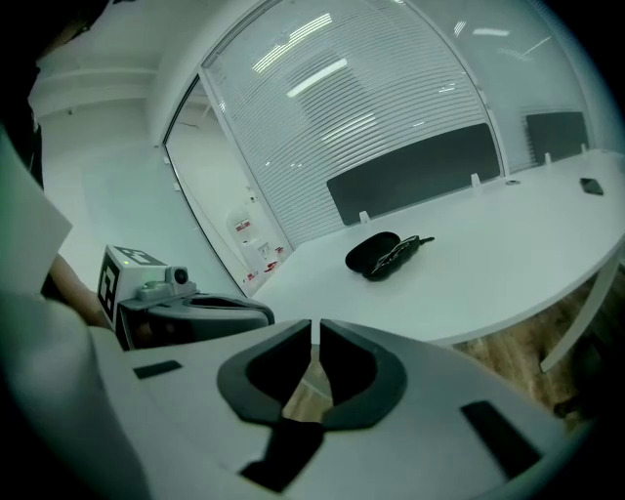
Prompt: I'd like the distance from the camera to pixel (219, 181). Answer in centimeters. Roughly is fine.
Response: 175

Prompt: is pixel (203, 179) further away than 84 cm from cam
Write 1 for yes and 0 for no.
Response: 1

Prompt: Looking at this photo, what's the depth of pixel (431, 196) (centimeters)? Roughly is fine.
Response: 49

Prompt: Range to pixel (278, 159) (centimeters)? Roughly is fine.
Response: 67

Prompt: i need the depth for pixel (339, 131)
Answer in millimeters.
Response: 527

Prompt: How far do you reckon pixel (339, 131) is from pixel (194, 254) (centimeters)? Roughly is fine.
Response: 143

